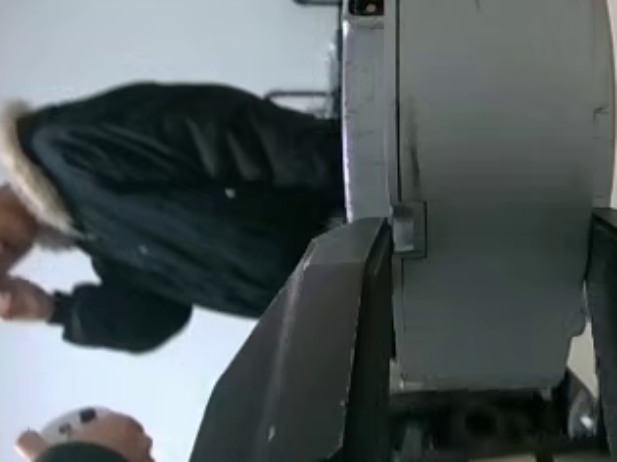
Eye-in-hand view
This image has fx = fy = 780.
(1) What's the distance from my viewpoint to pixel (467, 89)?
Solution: 9.2 cm
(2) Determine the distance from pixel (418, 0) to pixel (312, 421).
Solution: 5.6 cm
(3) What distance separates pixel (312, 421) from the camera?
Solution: 6.4 cm
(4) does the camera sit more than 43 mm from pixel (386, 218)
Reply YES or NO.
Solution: YES
